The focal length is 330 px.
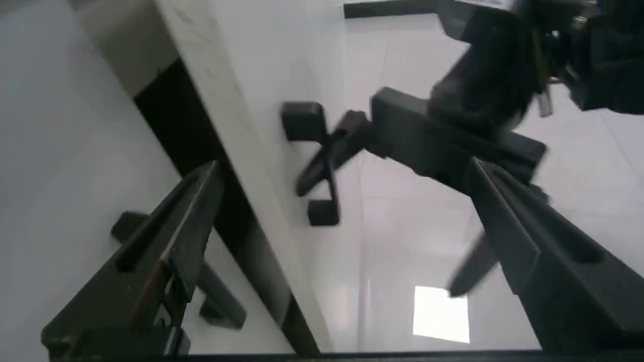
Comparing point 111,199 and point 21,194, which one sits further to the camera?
point 111,199

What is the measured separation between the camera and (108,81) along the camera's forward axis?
149 mm

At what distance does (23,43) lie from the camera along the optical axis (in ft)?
0.38

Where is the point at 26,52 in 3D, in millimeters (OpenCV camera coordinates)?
(-104, -47, 116)

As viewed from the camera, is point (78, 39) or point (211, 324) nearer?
point (78, 39)

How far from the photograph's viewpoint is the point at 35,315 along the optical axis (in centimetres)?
12.3

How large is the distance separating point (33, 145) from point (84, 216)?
0.115 ft

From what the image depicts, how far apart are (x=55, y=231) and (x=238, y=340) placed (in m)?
0.18

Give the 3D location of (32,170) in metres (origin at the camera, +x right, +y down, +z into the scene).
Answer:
(-0.106, -0.005, 0.120)

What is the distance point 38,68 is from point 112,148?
0.04 meters

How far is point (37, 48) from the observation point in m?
0.12

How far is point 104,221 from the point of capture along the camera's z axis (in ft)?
0.49

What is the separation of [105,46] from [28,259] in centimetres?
9.8

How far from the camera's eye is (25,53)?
0.12 m

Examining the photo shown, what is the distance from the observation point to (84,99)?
0.453 ft

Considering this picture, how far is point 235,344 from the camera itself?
10.49 inches

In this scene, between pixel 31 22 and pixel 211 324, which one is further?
pixel 211 324

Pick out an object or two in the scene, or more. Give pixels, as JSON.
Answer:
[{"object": "handle", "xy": [305, 123]}]
